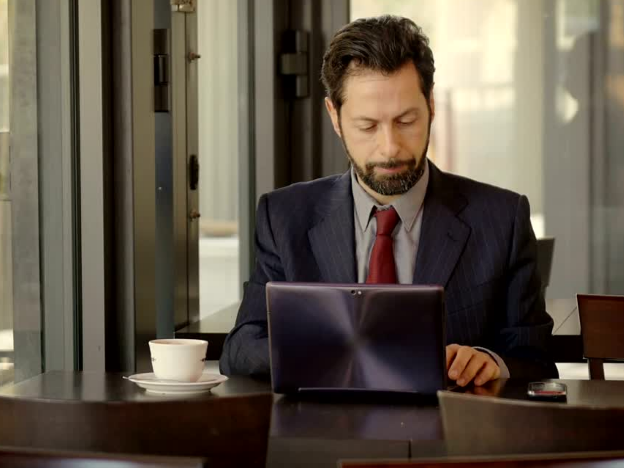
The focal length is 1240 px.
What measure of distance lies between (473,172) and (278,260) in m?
2.18

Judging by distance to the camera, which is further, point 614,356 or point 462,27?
point 462,27

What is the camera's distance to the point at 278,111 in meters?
4.47

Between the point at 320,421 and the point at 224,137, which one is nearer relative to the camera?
the point at 320,421

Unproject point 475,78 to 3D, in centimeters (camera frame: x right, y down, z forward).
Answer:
(61, -58, 460)

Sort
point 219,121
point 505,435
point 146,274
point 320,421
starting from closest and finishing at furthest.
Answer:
point 505,435, point 320,421, point 146,274, point 219,121

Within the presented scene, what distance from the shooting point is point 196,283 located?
12.2 ft

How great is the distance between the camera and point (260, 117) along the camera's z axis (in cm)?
442

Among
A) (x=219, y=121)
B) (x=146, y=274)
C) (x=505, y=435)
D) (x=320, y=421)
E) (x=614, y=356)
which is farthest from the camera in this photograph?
(x=219, y=121)

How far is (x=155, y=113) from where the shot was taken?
3136mm

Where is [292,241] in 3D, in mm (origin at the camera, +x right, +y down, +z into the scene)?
(-41, 16, 2561)

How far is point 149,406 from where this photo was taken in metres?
1.24

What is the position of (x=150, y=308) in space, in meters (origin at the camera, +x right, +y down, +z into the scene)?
(-0.40, 0.18, 3.04)

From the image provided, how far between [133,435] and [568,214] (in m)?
3.49

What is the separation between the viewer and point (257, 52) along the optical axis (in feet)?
14.5

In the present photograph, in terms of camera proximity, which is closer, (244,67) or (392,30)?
(392,30)

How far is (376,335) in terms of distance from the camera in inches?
70.3

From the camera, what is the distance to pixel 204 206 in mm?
3810

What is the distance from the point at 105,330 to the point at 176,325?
0.59m

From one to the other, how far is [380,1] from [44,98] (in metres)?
2.16

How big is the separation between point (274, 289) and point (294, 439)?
0.87 ft

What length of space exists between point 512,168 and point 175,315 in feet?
5.51

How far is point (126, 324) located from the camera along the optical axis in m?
2.95
